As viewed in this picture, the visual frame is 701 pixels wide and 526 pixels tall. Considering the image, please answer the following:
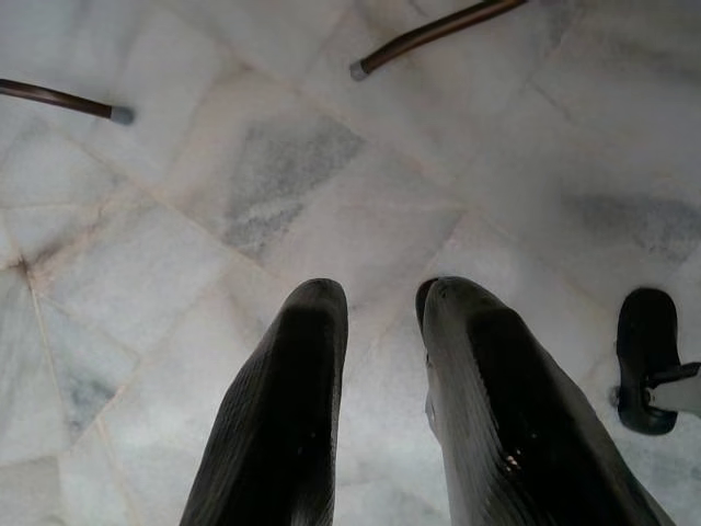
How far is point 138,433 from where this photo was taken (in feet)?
2.307

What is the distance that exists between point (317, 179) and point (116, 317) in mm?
391

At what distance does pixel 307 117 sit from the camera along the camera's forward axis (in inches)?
26.68

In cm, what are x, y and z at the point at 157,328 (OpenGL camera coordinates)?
(-31.2, -10.5, -70.1)

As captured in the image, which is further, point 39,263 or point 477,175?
point 39,263

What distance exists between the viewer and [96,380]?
2.340ft

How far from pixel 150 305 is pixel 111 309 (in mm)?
69

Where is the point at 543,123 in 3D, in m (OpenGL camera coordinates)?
(0.274, 0.200, -0.640)

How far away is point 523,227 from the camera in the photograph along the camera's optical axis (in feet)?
2.083

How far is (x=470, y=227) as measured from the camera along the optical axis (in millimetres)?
643

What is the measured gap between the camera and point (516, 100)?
0.645 m

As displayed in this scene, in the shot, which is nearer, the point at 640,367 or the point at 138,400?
the point at 640,367

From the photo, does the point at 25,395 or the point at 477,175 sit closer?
the point at 477,175

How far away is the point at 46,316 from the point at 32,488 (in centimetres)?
28.3

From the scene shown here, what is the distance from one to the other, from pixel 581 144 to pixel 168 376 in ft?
2.336

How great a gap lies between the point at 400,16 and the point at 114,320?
25.58 inches

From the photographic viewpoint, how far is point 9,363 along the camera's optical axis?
73.4 cm

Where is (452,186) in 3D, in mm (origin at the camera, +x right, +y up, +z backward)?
(144, 109, -648)

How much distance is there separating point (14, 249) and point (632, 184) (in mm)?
967

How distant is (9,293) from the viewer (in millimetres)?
736

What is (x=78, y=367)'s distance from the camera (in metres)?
0.718
